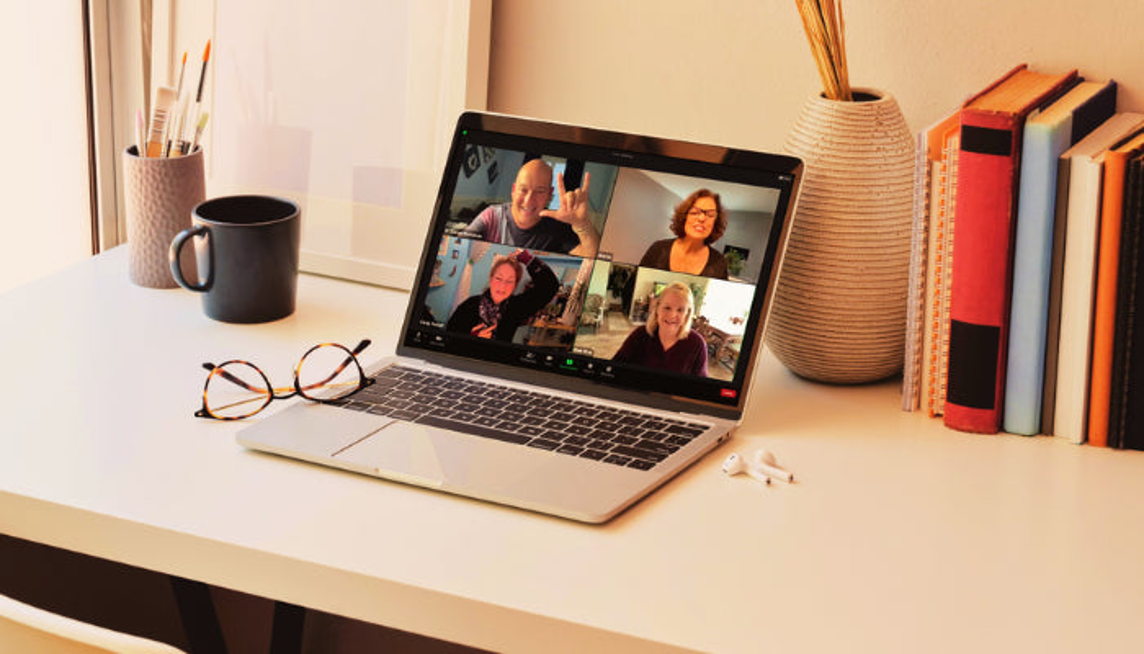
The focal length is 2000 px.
The distance from the camera to the laptop keyboard at column 522, row 417 is 143 centimeters.
The distance between the lens and the woven vase at column 845, row 242 is 147 centimeters.
The camera sees the red book at column 987, row 241 at a depth of 142 centimeters.
The camera sees the blue book at column 1041, row 241 at a depth of 141 centimeters.
The distance from the laptop keyboard at column 522, row 417 to the blue book at column 1041, row 241 is 39 centimeters.
The eyeglasses at column 259, row 393 is at a depth of 145 centimeters.
The distance from the camera to the laptop at column 566, row 319 is 150 centimeters.
